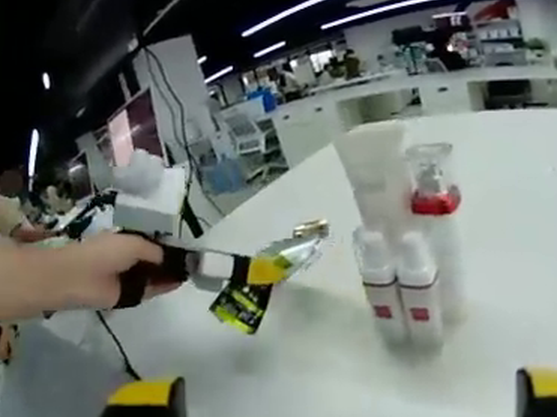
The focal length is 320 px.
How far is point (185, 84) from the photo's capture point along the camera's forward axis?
14.514 ft

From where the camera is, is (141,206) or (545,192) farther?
(545,192)

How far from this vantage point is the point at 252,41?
5.18m

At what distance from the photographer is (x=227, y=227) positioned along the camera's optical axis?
716mm

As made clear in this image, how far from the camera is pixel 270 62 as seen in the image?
5326 millimetres

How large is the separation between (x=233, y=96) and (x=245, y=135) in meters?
2.19

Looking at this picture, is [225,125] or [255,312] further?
[225,125]

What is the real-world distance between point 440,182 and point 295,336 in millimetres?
222

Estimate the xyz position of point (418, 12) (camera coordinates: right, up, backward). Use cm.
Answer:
(212.1, 342.6, -421.8)

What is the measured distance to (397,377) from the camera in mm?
226

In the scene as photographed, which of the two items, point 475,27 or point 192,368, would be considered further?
point 475,27

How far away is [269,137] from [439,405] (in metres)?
3.63

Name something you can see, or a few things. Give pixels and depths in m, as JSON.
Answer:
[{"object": "tall white tube", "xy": [373, 176], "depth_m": 0.247}, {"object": "red collar", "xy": [434, 200], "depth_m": 0.219}]

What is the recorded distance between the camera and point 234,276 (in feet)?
0.94

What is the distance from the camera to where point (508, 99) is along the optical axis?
228.8 cm

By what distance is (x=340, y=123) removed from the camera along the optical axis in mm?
2687

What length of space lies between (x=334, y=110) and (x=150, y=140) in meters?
2.21

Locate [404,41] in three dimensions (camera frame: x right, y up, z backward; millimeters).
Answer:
(1867, 2784, -4296)
